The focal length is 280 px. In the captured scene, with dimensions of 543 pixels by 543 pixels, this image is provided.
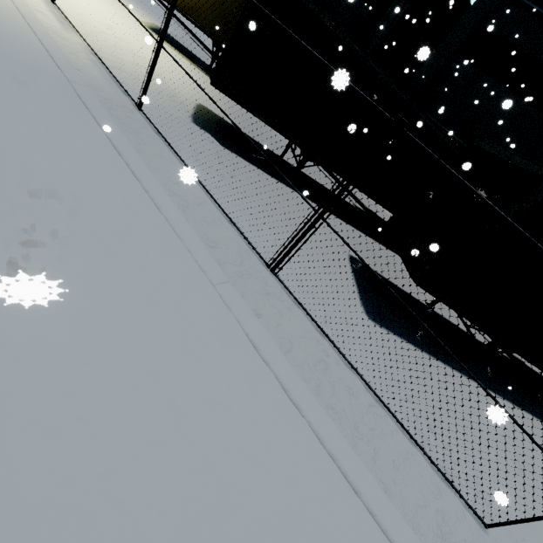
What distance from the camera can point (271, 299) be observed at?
4717mm

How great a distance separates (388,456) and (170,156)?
6.62 metres

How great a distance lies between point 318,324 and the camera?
495 cm

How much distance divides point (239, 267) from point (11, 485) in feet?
11.6

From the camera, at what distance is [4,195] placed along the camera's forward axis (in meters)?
2.97

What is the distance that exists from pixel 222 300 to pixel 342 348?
8.06 ft

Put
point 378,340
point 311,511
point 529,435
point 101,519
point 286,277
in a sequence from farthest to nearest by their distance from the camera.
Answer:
point 378,340 → point 286,277 → point 529,435 → point 311,511 → point 101,519

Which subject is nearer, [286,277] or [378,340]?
[286,277]

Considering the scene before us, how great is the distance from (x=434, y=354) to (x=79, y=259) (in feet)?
26.8

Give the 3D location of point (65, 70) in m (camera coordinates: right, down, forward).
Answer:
(-3.96, -3.88, 5.39)

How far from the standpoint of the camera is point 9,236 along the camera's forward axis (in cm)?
271

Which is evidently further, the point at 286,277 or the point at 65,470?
the point at 286,277

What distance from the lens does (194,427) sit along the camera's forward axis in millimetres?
2553

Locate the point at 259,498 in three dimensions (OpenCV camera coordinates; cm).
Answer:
(-10, 202, 247)

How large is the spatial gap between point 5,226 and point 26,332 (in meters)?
1.22

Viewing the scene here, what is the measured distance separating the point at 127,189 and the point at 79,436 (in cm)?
334

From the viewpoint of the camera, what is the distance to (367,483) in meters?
3.19

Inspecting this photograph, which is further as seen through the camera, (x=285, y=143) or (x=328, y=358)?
(x=285, y=143)

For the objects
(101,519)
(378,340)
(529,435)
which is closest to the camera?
(101,519)

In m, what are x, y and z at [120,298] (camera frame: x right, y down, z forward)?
(-1.60, 0.29, 2.96)

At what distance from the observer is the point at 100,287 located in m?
2.91

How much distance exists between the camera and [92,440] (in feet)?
6.81

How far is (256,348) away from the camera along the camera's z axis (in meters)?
3.58
